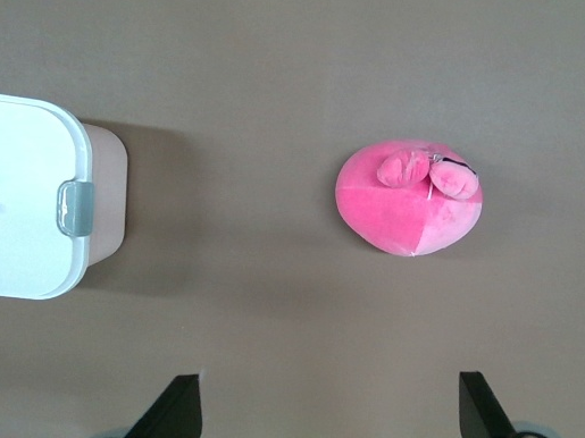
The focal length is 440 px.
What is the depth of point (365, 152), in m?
0.550
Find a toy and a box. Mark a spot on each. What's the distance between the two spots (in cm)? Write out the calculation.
Toy: pixel (409, 196), depth ≈ 49.3 cm
Box: pixel (43, 196), depth ≈ 50.8 cm
Gap across the image ≈ 42.4 cm
Depth gap = 50.8 − 49.3 = 1.5 cm
Total distance = √(gap across the image² + depth gap²) = √(42.4² + 1.5²) = 42.4 cm
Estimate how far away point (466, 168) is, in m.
0.468
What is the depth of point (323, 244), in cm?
66.0
